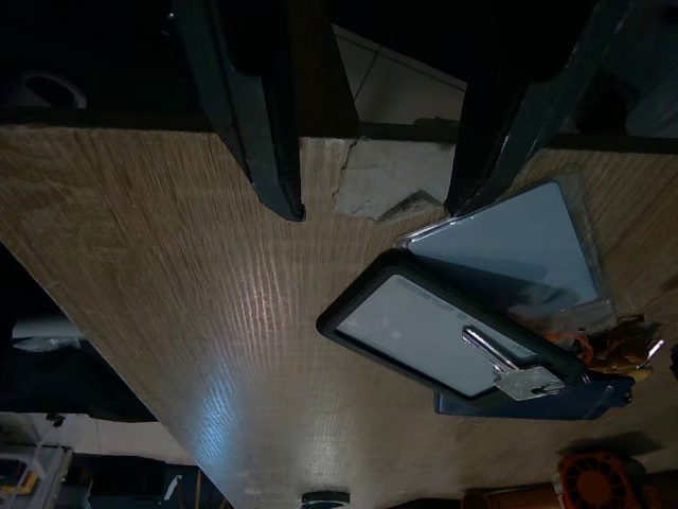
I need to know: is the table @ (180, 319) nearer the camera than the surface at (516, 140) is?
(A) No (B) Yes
A
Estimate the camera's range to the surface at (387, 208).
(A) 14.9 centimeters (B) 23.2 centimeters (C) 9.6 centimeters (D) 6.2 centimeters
A
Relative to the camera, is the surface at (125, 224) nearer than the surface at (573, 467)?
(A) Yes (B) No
A
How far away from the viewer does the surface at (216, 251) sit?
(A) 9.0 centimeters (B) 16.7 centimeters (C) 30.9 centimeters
B
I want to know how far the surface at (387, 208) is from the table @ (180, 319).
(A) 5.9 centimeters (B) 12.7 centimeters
B
